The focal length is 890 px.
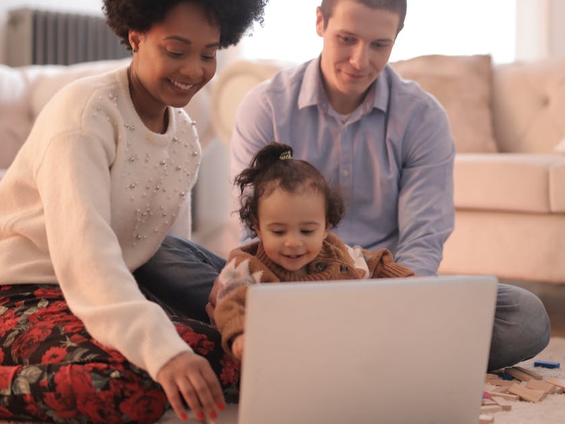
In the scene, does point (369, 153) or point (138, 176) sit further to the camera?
point (369, 153)

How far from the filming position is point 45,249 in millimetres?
1462

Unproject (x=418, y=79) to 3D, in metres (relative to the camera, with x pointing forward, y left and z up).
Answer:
(3.05, -0.47, 0.46)

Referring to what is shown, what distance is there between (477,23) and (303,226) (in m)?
3.04

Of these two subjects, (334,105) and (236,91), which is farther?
(236,91)

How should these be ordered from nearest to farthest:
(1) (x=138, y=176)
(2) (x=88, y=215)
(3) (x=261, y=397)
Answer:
(3) (x=261, y=397)
(2) (x=88, y=215)
(1) (x=138, y=176)

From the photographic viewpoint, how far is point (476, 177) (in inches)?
97.1

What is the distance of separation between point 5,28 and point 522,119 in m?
3.12

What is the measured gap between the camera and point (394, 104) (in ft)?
6.23

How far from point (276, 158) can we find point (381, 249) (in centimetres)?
25

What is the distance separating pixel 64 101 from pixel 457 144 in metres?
1.80

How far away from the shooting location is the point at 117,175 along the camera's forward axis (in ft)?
4.65

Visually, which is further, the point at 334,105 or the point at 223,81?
the point at 223,81

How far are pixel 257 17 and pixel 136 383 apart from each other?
2.22ft

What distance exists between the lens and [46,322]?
138 centimetres

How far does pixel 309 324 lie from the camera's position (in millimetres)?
1013

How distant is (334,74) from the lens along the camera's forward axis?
1.84 meters

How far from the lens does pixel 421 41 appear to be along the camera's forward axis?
168 inches

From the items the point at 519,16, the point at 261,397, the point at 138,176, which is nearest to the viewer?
the point at 261,397

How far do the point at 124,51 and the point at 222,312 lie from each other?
160 inches

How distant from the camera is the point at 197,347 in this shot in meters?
1.39

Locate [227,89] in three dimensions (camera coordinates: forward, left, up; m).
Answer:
(3.03, 0.19, 0.42)

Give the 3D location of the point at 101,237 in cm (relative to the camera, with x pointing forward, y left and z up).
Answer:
(123, 25, -3)
